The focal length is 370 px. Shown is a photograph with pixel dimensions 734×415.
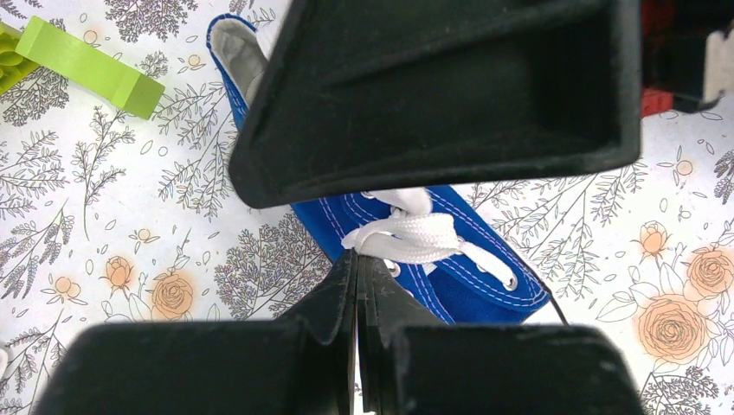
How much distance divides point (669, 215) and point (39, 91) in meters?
0.410

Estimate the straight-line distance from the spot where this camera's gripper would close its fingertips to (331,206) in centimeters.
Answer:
3.6

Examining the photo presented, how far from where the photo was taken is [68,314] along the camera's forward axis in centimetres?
24.1

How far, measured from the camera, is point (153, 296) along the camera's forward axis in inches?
9.39

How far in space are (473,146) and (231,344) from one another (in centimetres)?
5.4

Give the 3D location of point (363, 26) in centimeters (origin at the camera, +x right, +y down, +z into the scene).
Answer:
(-0.1, -3.3, 6.5)

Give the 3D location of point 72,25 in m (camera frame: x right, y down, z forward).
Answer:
(-0.196, -0.123, 0.243)

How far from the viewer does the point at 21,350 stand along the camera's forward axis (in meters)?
0.242

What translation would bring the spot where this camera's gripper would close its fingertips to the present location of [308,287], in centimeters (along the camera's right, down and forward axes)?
(-3.6, 2.9, 8.5)

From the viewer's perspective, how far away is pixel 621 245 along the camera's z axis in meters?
0.225

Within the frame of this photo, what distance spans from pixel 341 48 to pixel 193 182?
202 millimetres

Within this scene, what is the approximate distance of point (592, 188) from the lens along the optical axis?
0.744ft

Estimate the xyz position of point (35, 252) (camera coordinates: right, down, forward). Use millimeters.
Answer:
(-220, 27, 243)

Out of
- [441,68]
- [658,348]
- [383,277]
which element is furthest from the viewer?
[658,348]

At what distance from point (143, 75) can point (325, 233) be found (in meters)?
0.149

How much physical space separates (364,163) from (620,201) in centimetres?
21.5

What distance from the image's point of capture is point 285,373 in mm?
32

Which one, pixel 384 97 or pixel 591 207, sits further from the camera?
pixel 591 207

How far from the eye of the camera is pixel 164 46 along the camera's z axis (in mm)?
240

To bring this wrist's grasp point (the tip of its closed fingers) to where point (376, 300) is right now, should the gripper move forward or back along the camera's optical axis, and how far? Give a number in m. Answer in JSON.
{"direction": "back", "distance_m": 0.058}

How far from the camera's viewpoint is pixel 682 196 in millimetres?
224

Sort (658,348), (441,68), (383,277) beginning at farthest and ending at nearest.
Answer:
(658,348), (383,277), (441,68)

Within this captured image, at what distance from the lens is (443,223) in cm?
12.1

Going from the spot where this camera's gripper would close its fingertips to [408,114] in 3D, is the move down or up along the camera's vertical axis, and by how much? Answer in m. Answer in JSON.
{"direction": "up", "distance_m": 0.037}

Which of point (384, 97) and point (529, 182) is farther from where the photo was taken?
point (529, 182)

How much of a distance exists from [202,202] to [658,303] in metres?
0.289

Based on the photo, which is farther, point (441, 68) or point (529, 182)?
point (529, 182)
